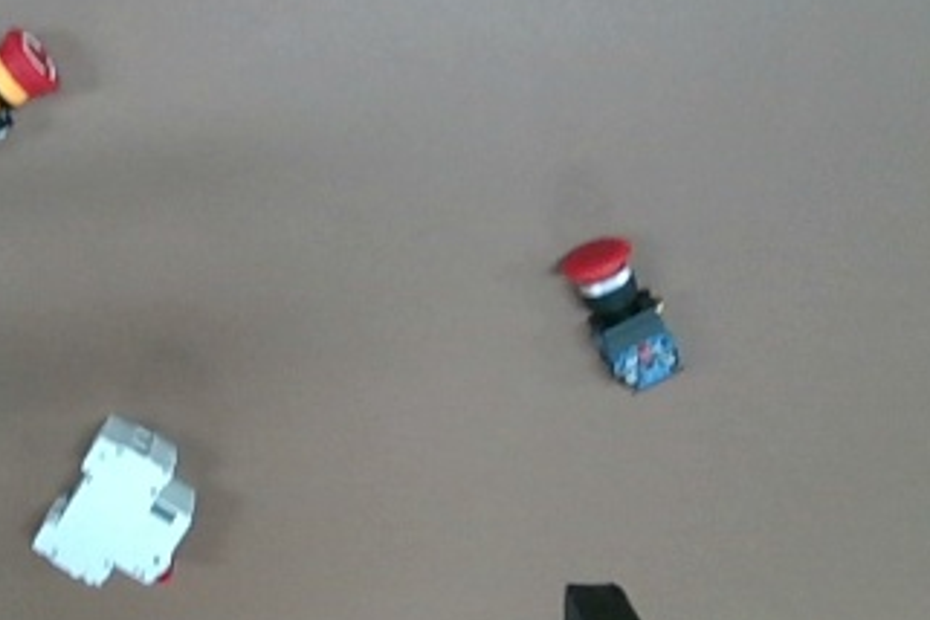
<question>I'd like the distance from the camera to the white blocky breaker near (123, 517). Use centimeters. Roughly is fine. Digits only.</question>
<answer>60</answer>
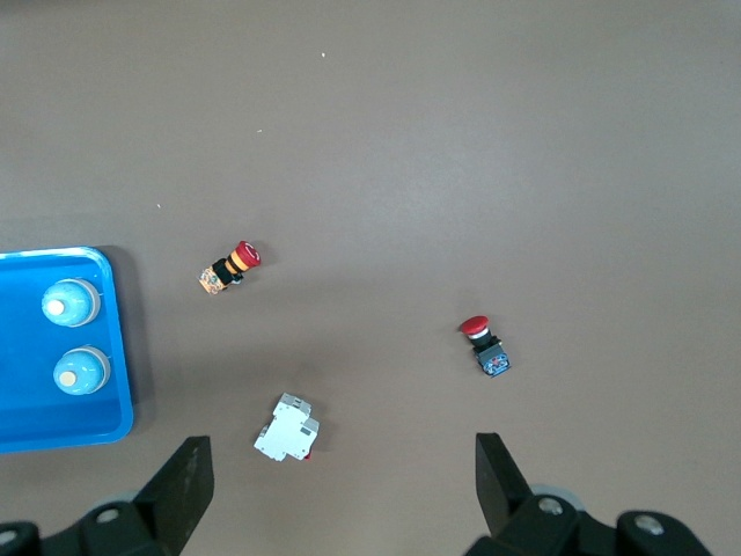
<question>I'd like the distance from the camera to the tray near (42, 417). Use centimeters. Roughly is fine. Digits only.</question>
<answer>62</answer>
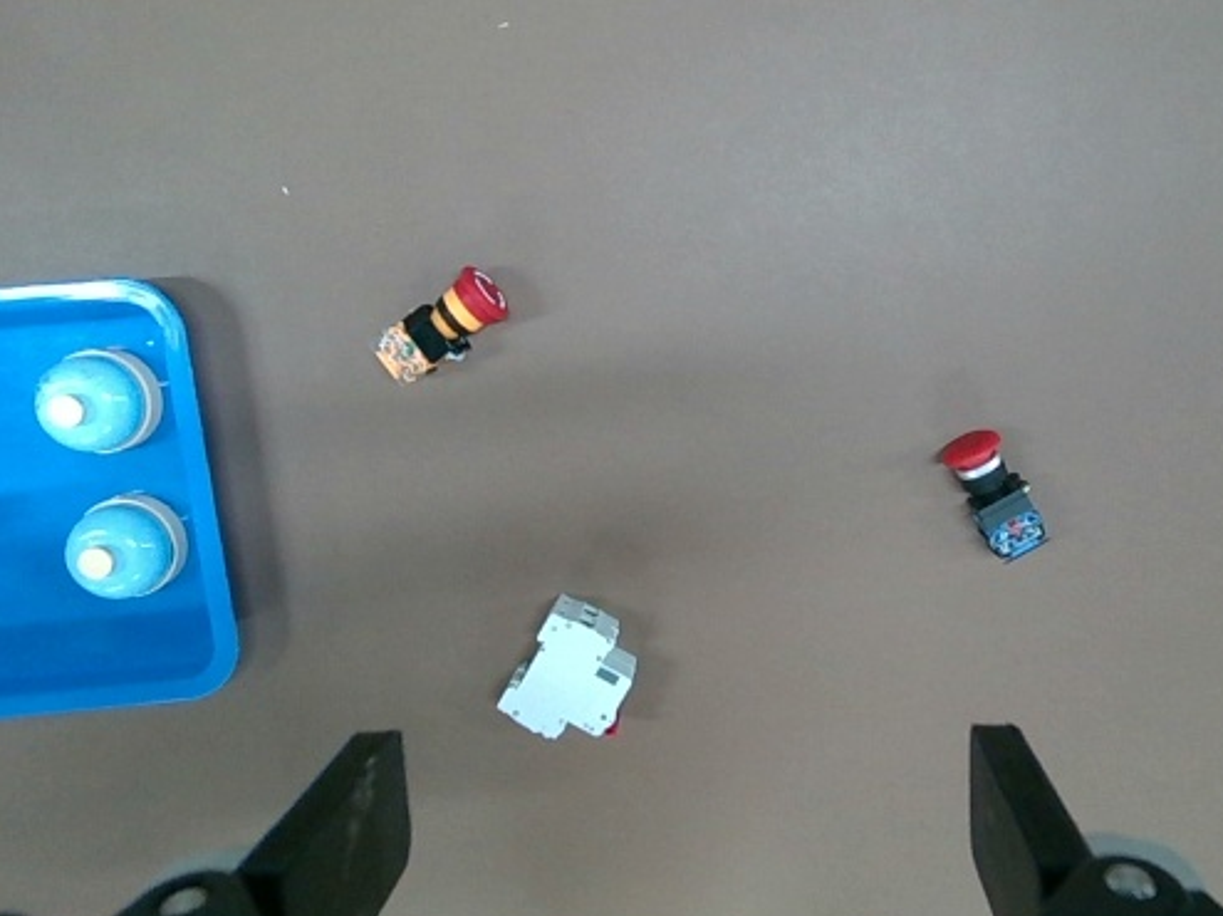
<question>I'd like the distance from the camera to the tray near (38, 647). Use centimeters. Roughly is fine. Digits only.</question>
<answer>62</answer>
